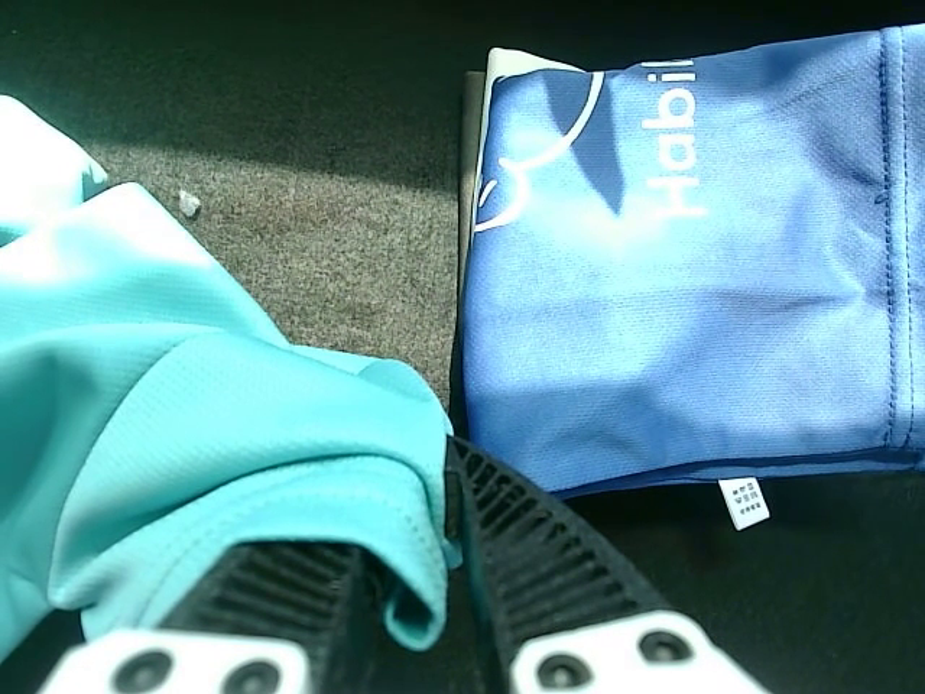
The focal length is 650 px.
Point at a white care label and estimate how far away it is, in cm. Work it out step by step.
Position in the image: (745, 503)
Edge pixels: (728, 506), (762, 494)
Apparent span = sqrt((762 - 728)**2 + (506 - 494)**2) = 36 px
True span ~ 1.3 cm
Depth = focal length * true span / apparent span = 650 * 1.3 / 36 = 23.5 cm
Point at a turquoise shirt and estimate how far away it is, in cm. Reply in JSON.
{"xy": [218, 435], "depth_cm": 11.9}
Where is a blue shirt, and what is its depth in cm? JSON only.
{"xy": [694, 276], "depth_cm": 22.0}
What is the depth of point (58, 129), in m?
0.256
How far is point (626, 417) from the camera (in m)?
0.210
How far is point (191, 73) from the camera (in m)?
0.271
